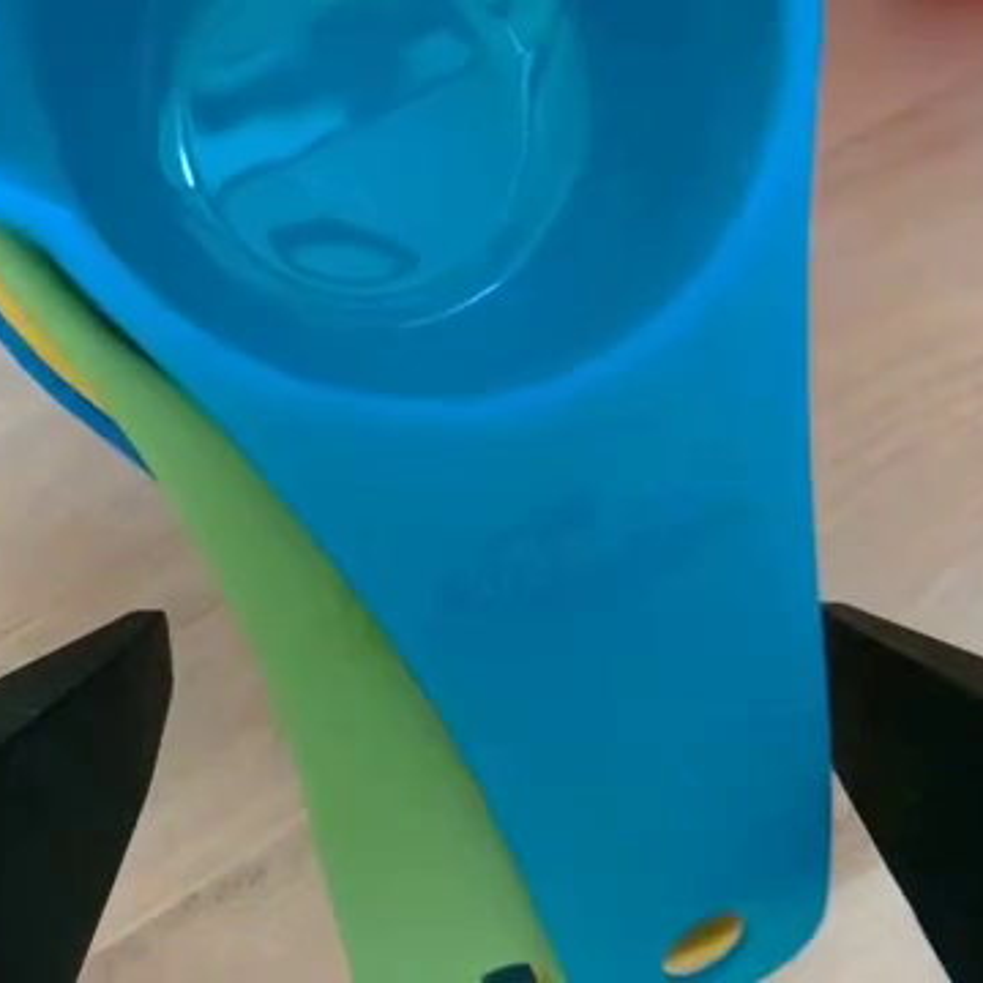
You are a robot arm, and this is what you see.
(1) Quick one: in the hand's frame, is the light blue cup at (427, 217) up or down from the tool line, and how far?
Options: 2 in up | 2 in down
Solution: 2 in up
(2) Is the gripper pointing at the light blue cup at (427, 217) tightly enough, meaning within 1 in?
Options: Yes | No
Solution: No
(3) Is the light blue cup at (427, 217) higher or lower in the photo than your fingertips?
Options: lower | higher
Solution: higher
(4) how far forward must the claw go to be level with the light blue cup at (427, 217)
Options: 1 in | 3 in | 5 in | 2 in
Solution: 1 in
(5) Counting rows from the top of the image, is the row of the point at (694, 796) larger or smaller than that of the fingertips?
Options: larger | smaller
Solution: larger
